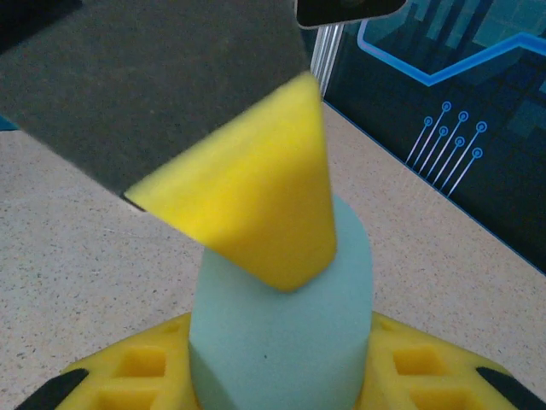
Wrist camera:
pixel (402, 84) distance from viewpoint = 0.664 metres
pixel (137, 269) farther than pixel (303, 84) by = 0.331 metres
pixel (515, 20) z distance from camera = 0.479 metres
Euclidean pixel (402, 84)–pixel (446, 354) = 0.695 metres
